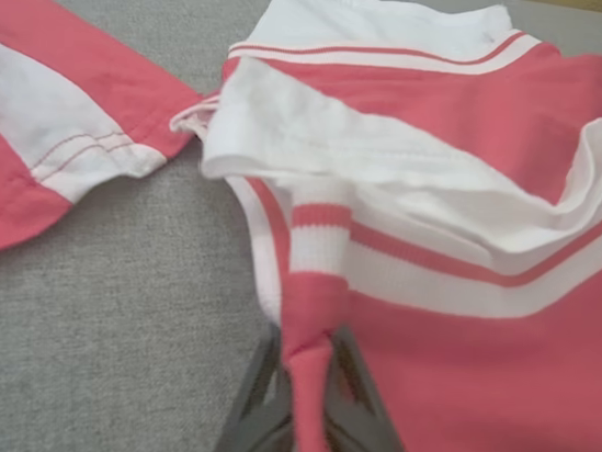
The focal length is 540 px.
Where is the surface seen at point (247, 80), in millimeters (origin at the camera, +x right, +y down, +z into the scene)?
(-13, -35, 129)

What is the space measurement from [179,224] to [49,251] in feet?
0.125

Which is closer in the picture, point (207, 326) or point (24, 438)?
point (24, 438)

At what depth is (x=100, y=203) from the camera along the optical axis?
168 millimetres

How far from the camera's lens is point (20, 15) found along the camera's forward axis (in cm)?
21.9

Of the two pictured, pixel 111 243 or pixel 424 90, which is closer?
pixel 111 243

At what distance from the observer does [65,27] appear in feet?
0.721

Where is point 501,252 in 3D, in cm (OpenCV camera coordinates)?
(4.9, 0.7, 13.1)

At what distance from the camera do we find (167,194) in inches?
6.94

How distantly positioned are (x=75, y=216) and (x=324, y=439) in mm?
117

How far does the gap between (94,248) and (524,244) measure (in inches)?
4.65

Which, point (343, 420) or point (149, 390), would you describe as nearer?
point (343, 420)

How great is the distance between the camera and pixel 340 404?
0.256ft

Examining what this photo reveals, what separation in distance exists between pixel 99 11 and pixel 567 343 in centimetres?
25.1

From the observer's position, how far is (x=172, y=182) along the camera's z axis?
18.0 centimetres

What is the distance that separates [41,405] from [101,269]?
41 millimetres

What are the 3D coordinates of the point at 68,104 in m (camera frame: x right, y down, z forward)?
(-0.076, -0.039, 0.176)

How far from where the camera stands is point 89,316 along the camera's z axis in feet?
0.465

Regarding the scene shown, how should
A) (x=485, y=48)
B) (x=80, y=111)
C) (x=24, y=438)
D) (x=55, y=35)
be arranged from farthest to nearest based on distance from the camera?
(x=485, y=48), (x=55, y=35), (x=80, y=111), (x=24, y=438)

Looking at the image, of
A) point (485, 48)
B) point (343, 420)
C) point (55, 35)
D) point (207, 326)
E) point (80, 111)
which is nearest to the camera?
point (343, 420)

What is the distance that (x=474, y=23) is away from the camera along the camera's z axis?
294 millimetres

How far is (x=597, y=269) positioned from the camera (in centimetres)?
15.0

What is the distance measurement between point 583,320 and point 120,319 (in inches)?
4.98
